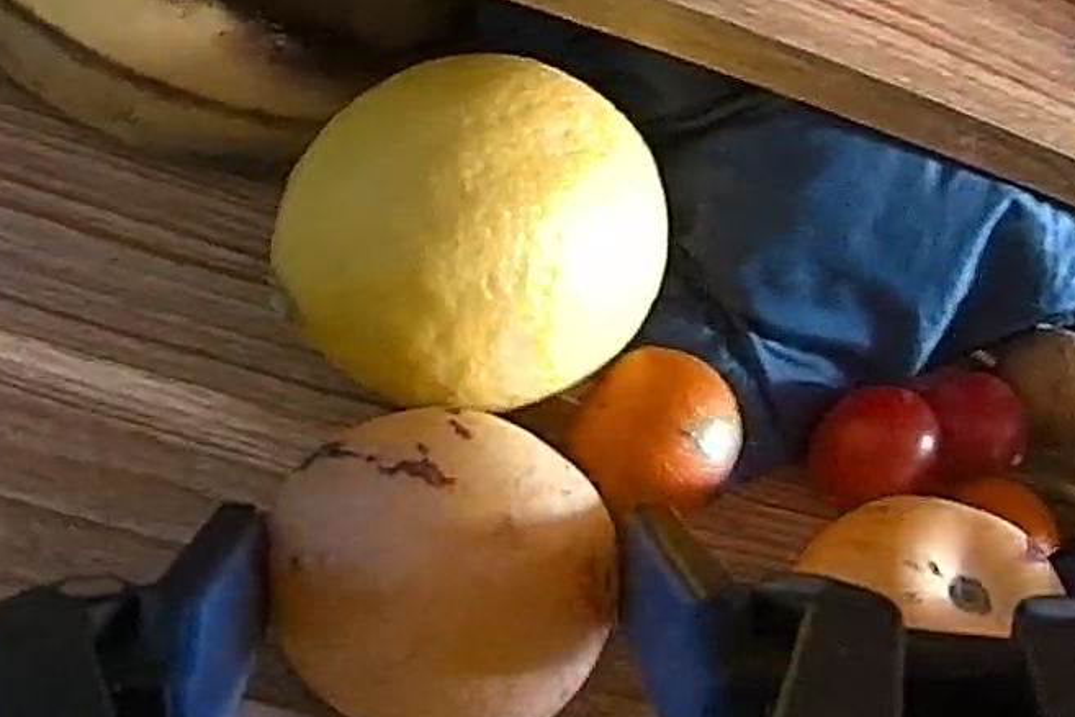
In this photo, of the pale orange round fruit and the mandarin, the one closer to the camera is the pale orange round fruit.
In reality, the lemon is 61 millimetres wide.
In this image, the depth of the lemon is roughly 175 millimetres.
The lemon at pixel [475, 229] and the pale orange round fruit at pixel [442, 598] are 61 millimetres apart.
